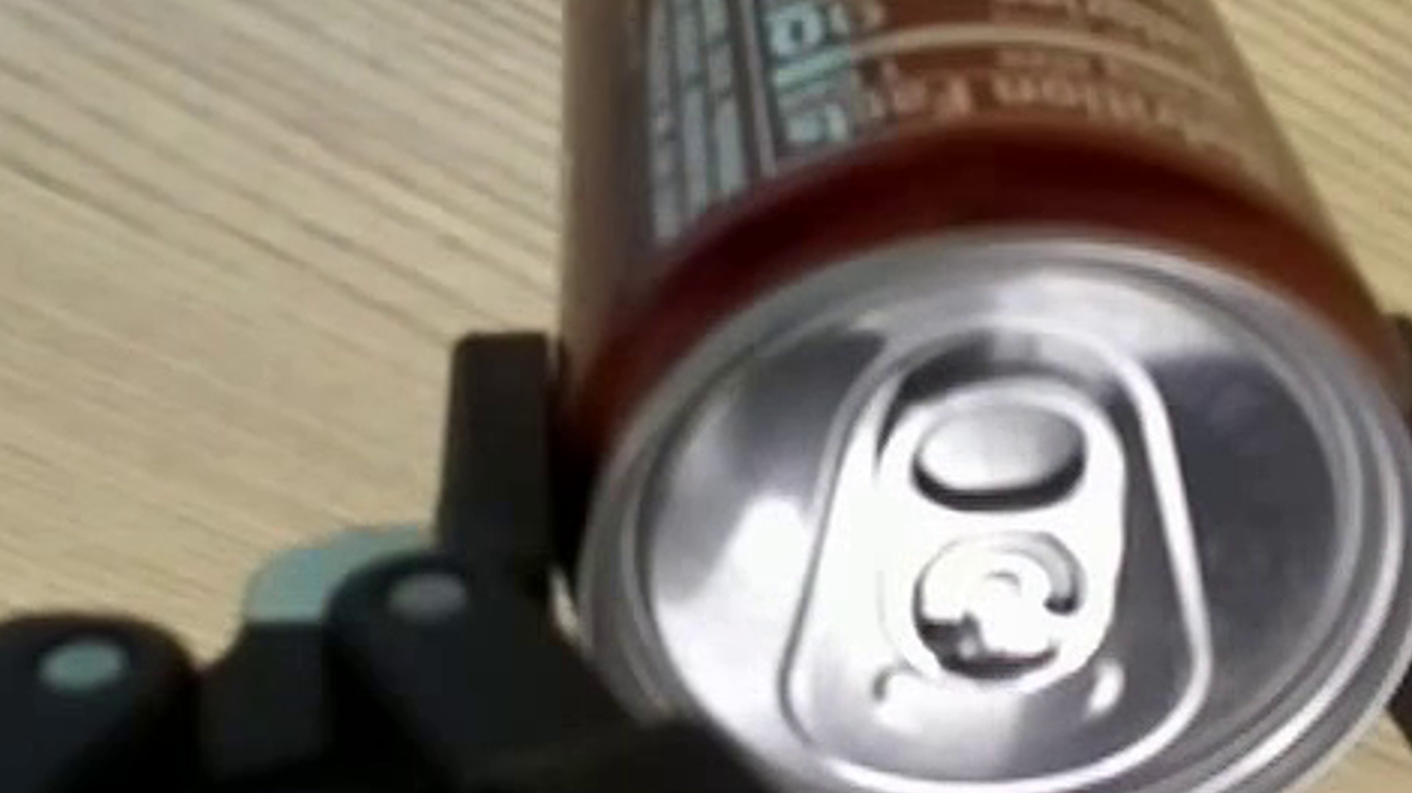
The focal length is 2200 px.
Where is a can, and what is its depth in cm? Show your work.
Location: (986, 422)
Endpoints: (589, 480), (1266, 108)
Apparent span = √((1266 - 589)² + (480 - 108)²) = 772 px
True span ≈ 5.1 cm
Distance from the camera = focal length × true span / apparent span = 2200 × 5.1 / 772 = 14.5 cm
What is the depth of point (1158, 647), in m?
0.139
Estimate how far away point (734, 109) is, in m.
0.146
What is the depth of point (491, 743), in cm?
10.6
